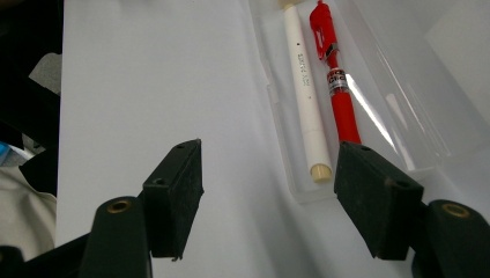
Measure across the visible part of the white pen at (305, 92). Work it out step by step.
Physical span ~ 1.1 cm
Opposite edges: (296, 94), (314, 91)
Span in the image = sqrt((314 - 296)**2 + (94 - 91)**2) = 18 px
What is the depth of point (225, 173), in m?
0.162
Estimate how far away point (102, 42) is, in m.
0.275
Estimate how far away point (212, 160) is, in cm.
16.9
